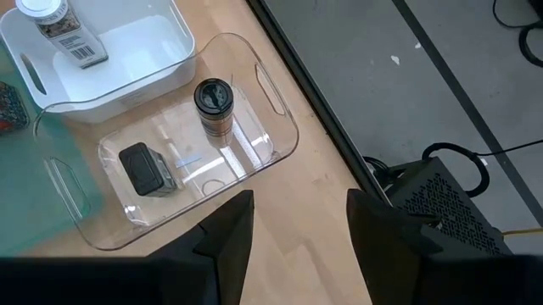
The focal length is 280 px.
What depth would a depth sensor at the camera report for point <102, 254>? Report lengths in inches. Answer in JSON.

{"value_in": 14.4}

How far is point <429, 124> to point <523, 40>? Report lengths in inches. Answer in JSON.

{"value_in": 34.3}

Which one is less deep in the scene, point <367, 259> or point <523, 40>? Answer in JSON.

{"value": "point <367, 259>"}

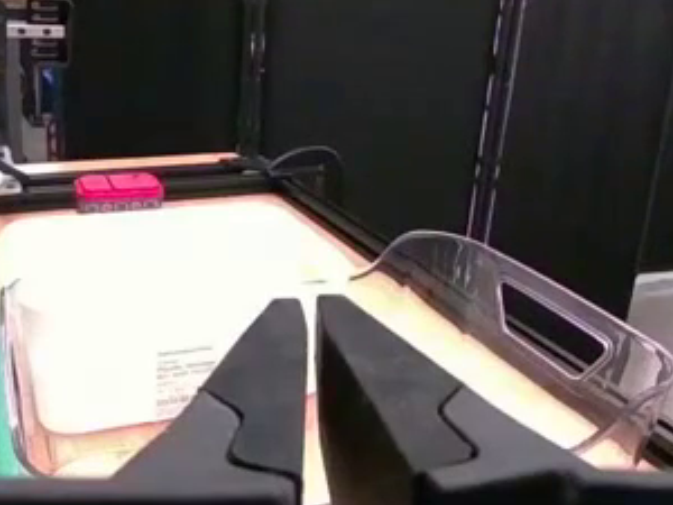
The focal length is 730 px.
What depth would a depth sensor at the camera report for point <624, 241>? Report lengths in inches. Answer in JSON.

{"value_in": 78.5}

How far is point <505, 384> to point <362, 5>? Report lengths in inches. Answer in JSON.

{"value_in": 44.1}

Which one is less deep in the scene, point <532, 129> or point <337, 241>? Answer in JSON.

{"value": "point <337, 241>"}

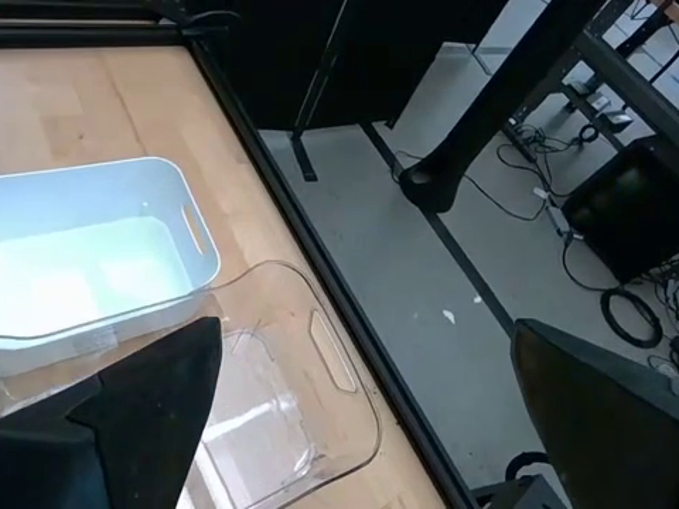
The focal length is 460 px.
What depth would a depth sensor at the camera report for point <382, 105>? Report lengths in inches. Answer in JSON.

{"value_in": 79.9}

How far is point <187, 447> to point <75, 303>? Report lengths in inches. Answer in JSON.

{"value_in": 14.7}

Which one is less deep in the scene, point <187, 447> or point <535, 110>? Answer in JSON.

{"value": "point <187, 447>"}

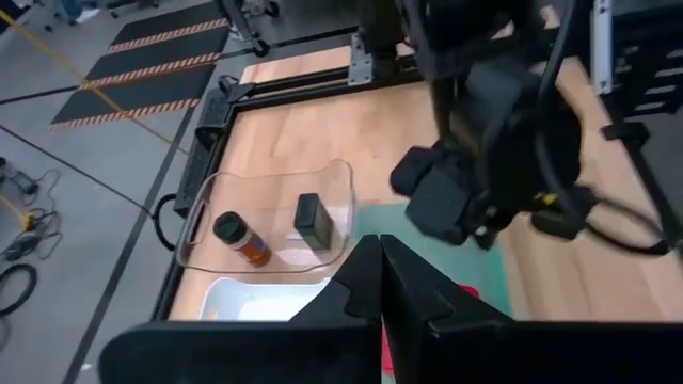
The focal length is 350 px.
What depth would a depth sensor at the camera report for point <114, 38>? Report lengths in inches. Answer in JSON.

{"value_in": 139.1}

How far is point <588, 147> to point <232, 208>? Report lengths in inches. Answer in JSON.

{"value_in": 24.4}

Which one is less deep in the scene, point <285, 34> or point <232, 208>? Answer in JSON.

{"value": "point <232, 208>"}

